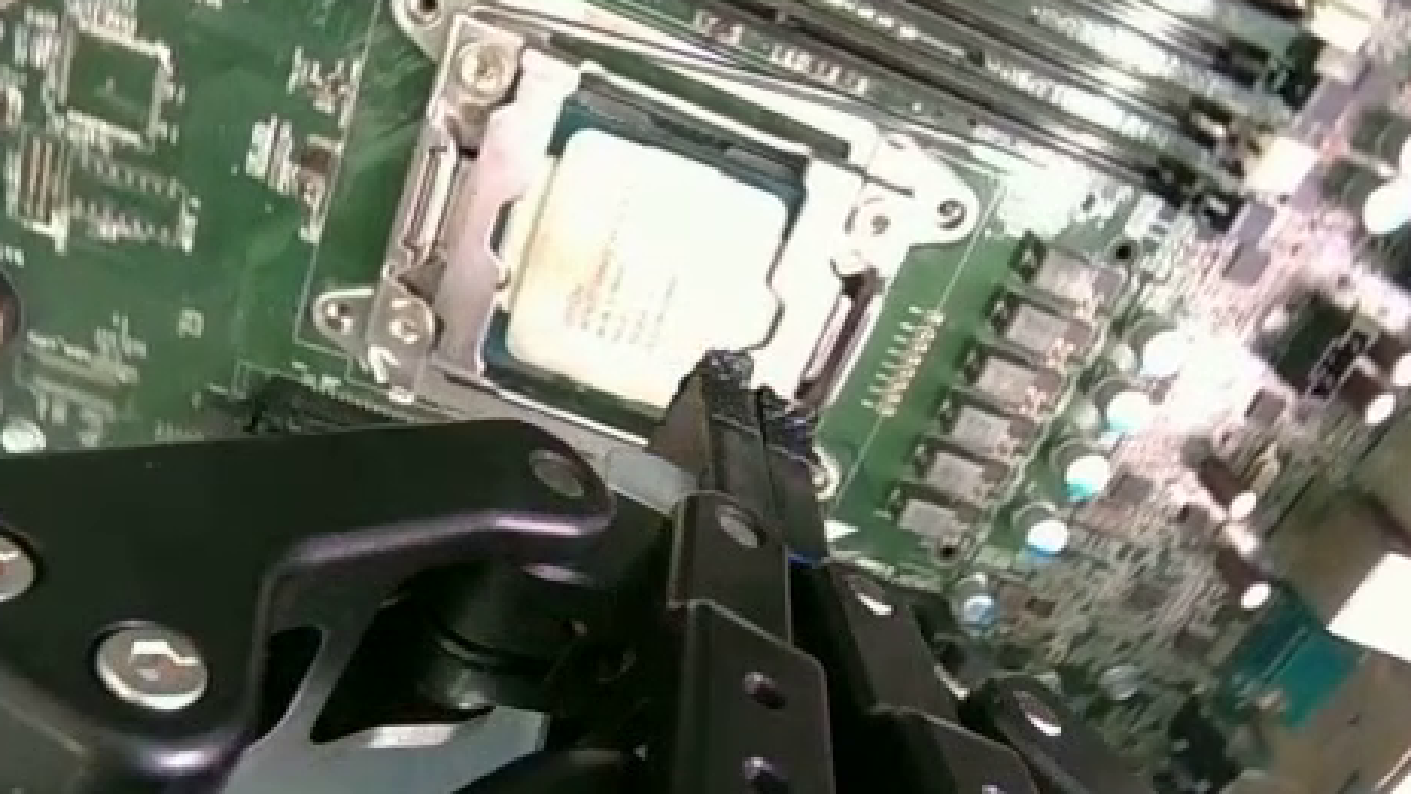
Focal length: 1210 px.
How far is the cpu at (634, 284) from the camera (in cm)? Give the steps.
Real span ≈ 4.3 cm
Edge pixels: (596, 391), (681, 156)
Apparent span = √((681 − 596)² + (391 − 156)²) = 250 px
Distance = focal length × real span / apparent span = 1210 × 4.3 / 250 = 20.8 cm
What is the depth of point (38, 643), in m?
0.070
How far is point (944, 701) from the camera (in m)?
0.111
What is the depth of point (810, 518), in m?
0.137
